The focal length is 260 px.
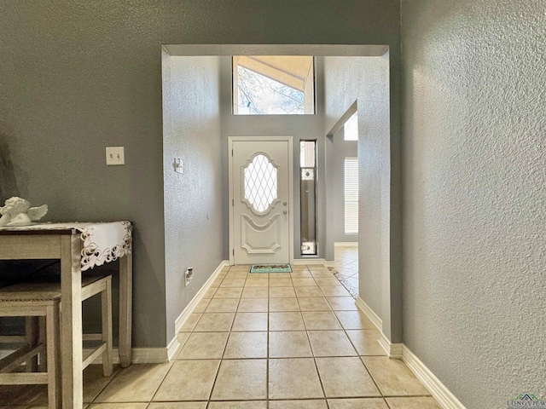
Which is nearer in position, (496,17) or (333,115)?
(496,17)

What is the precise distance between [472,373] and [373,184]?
1.27 m

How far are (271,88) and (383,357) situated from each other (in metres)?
3.87

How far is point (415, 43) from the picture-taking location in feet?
4.71

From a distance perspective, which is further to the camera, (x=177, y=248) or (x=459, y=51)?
(x=177, y=248)

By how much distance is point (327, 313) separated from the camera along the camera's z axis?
2.18 meters

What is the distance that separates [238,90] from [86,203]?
3243 mm

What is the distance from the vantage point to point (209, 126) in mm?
3168

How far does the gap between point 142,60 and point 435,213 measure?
1.85 metres

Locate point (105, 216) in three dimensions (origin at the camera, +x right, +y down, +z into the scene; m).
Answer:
(-1.00, 0.07, 1.54)

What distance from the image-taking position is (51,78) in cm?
153

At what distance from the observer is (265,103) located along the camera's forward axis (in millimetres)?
4086

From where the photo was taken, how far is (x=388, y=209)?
5.21 ft

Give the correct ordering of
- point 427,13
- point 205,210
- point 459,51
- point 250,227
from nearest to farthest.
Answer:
point 459,51 < point 427,13 < point 205,210 < point 250,227

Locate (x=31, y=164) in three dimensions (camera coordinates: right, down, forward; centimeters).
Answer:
(-144, -24, 153)

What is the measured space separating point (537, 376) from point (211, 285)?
2.73 meters

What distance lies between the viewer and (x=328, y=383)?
1345mm

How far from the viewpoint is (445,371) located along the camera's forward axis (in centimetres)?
119

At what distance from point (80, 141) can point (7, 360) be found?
118 cm

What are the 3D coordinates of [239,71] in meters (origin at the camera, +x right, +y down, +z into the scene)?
(-0.55, -2.19, 4.22)

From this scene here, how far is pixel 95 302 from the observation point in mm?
1568

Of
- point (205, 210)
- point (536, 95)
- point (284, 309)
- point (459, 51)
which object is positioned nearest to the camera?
point (536, 95)

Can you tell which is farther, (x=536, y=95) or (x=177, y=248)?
(x=177, y=248)
